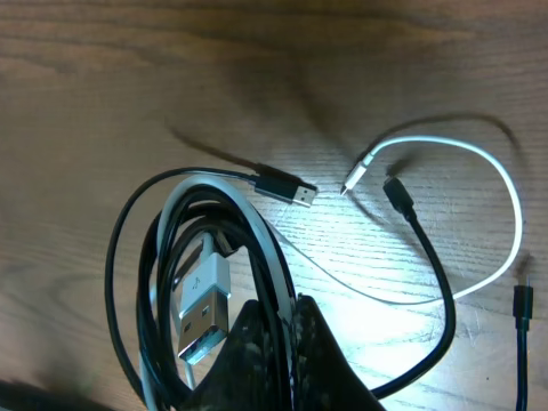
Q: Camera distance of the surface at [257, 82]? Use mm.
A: Along the camera's viewing axis, the surface at [257, 82] is 236 mm out.
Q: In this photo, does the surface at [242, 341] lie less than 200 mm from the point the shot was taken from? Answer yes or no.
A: Yes.
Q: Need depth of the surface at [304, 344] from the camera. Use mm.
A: In camera coordinates, the surface at [304, 344] has a depth of 74 mm.
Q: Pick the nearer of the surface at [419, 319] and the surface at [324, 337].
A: Between the surface at [419, 319] and the surface at [324, 337], the one more in the foreground is the surface at [324, 337].
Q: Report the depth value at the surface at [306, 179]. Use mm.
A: Looking through the camera, the surface at [306, 179] is about 248 mm away.
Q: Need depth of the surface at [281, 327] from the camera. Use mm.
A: Along the camera's viewing axis, the surface at [281, 327] is 91 mm out.
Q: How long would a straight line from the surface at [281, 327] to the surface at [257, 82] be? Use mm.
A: The distance separating the surface at [281, 327] and the surface at [257, 82] is roughly 181 mm.
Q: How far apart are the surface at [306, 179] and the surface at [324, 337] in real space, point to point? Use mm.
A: The surface at [306, 179] and the surface at [324, 337] sit about 179 mm from each other.
